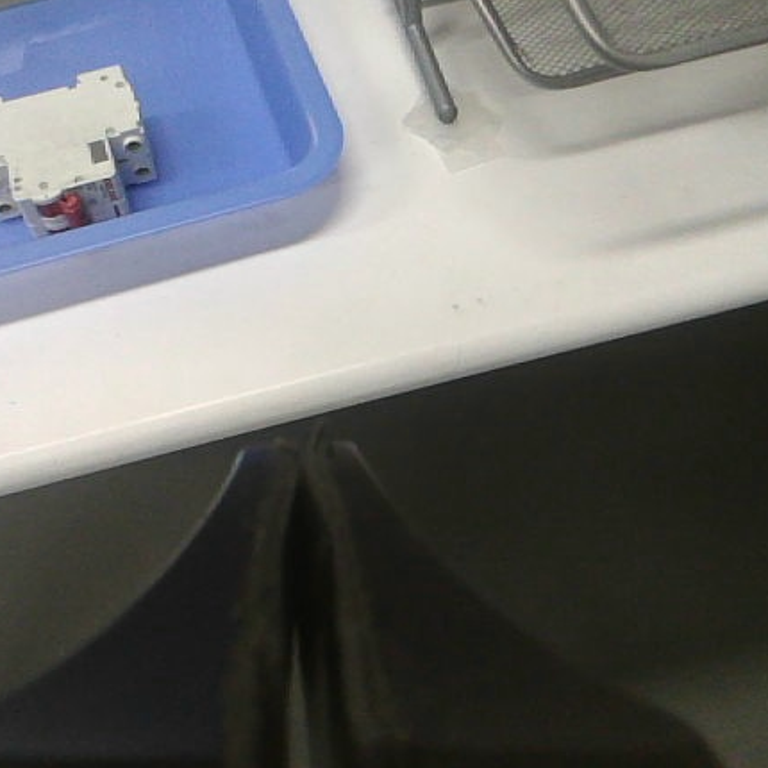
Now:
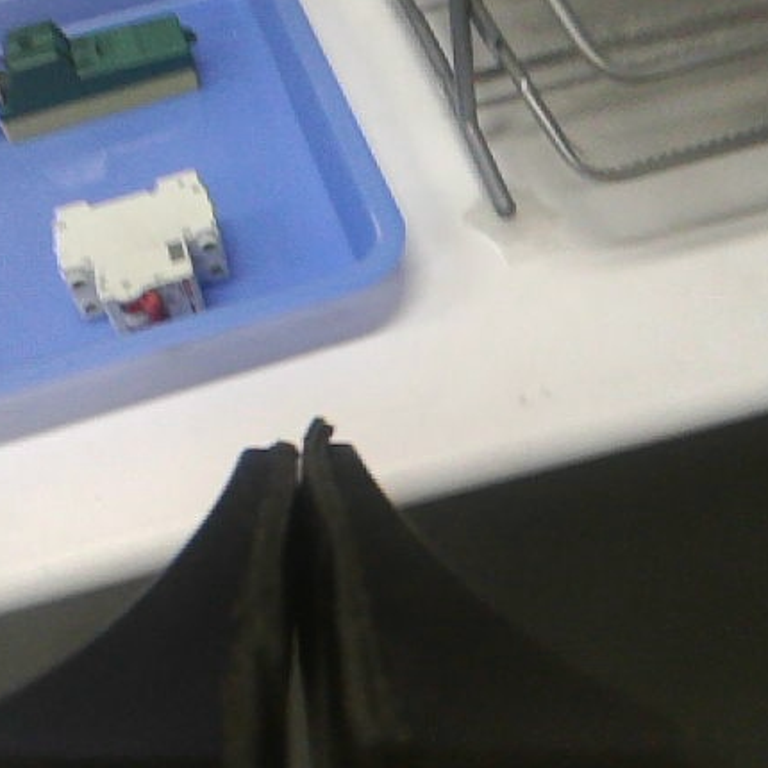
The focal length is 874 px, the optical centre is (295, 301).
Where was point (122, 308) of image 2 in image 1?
[39, 209]
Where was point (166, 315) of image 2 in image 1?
[88, 217]
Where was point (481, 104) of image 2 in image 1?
[426, 3]
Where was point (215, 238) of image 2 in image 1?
[140, 138]
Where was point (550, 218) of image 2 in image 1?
[492, 123]
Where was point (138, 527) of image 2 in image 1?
[59, 438]
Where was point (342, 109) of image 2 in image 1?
[278, 2]
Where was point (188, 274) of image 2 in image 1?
[111, 175]
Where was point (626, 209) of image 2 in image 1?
[568, 116]
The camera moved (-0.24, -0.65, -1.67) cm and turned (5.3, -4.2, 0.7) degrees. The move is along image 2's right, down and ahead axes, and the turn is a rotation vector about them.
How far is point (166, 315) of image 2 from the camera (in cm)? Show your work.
Match in image 1: (88, 217)
Lens distortion: small
Without the rotation = (88, 217) rotated by (-5.3, 4.2, -0.7) degrees = (155, 301)
Parallax in y = 301 - 315 = -14 px
Pixels from centre = 301 - 301 = 0 px
Depth = (focal length · move down - pixels from centre · move ahead) / parallax = (874 · (-0.65) - 0 · (-1.67)) / (-14) = (-568.1 - 0) / (-14) = -568.1 / (-14) = 40.6 cm
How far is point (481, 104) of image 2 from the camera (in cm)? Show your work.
Match in image 1: (426, 3)
Lens distortion: small
Without the rotation = (426, 3) rotated by (-5.3, 4.2, -0.7) degrees = (485, 85)
Parallax in y = 85 - 104 = -19 px
Pixels from centre = 85 - 301 = -216 px
Depth = (focal length · move down - pixels from centre · move ahead) / parallax = (874 · (-0.65) - (-216) · (-1.67)) / (-19) = (-568.1 - 360.72) / (-19) = -928.82 / (-19) = 48.9 cm
